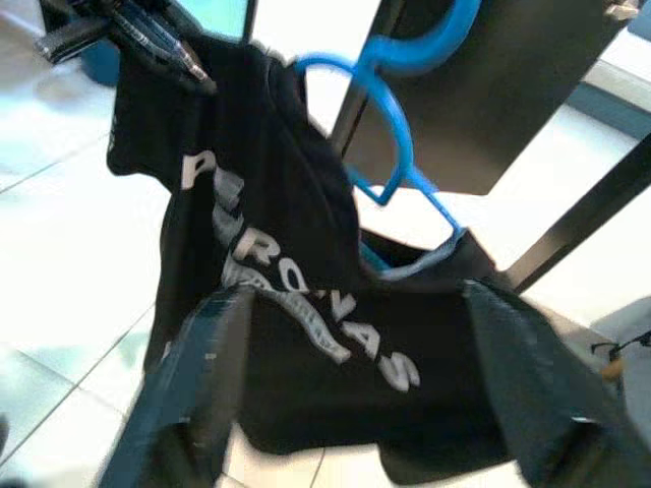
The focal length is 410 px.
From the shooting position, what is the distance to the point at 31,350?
0.915m

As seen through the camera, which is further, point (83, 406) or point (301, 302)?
point (83, 406)

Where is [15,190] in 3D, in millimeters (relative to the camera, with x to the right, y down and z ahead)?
(-866, -133, 1150)

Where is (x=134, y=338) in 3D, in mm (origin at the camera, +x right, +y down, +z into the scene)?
(-461, 242, 993)

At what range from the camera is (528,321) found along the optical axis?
0.086 metres

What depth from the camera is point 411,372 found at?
0.283m

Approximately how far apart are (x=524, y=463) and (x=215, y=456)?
0.057 metres

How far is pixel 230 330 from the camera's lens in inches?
3.35

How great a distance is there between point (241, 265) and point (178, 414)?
0.820ft

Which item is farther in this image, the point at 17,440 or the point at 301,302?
the point at 17,440

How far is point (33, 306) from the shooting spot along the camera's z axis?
0.972m

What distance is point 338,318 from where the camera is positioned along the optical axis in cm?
30.1

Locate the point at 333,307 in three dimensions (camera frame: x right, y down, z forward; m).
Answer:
(0.006, 0.051, 0.299)

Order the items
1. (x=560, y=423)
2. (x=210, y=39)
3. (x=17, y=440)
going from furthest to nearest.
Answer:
1. (x=17, y=440)
2. (x=210, y=39)
3. (x=560, y=423)

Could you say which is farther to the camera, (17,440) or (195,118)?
(17,440)

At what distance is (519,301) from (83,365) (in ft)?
3.458

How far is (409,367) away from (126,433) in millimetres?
242

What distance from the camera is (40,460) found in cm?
80.4

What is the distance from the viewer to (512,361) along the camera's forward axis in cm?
8.3

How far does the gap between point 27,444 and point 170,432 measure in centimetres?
100.9

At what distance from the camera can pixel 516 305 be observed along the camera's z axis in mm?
92

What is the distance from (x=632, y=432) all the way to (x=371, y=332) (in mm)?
230

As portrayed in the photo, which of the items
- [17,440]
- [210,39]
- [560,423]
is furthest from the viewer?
[17,440]
